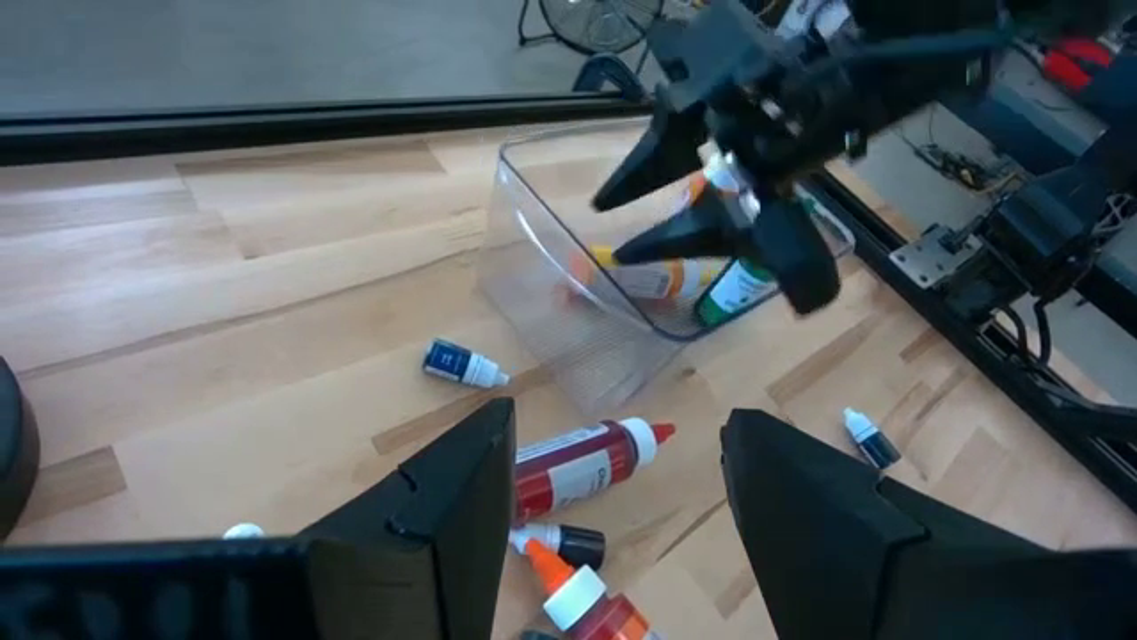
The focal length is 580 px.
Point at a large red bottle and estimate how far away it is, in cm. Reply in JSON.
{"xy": [578, 466], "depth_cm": 30.7}
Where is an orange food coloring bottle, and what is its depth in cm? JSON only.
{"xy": [656, 281], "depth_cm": 41.6}
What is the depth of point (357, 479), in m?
0.296
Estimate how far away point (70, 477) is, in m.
0.246
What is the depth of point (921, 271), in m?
0.653
